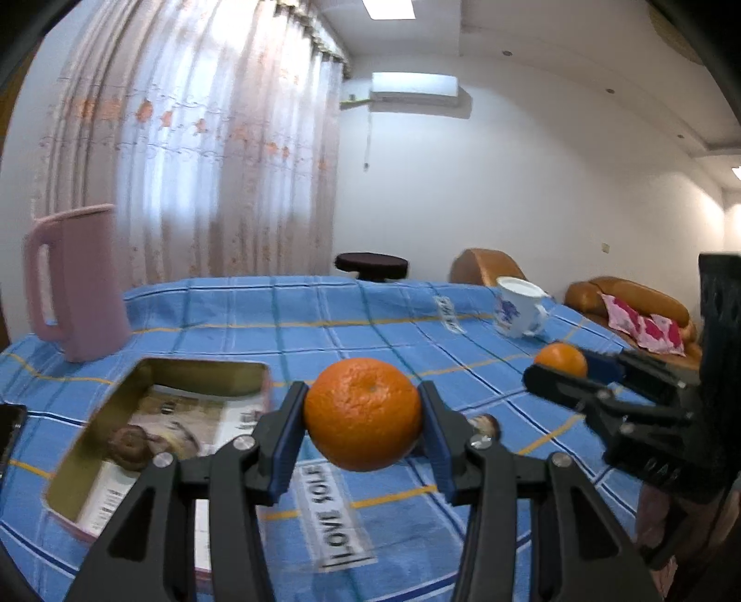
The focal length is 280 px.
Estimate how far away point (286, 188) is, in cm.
181.1
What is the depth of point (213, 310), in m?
0.42
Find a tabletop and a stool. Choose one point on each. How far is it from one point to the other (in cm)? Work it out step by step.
Tabletop: pixel (324, 320), depth ≈ 46.2 cm
Stool: pixel (371, 264), depth ≈ 213.8 cm
Difference in the image plane ≈ 42.2 cm
Depth difference = 213.8 − 46.2 = 167.6 cm
Total distance = √(difference in the image plane² + depth difference²) = √(42.2² + 167.6²) = 172.8 cm
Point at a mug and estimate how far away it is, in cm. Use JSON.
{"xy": [519, 310], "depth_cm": 46.7}
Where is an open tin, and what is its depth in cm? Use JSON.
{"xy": [153, 417], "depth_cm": 20.7}
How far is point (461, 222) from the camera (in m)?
2.40
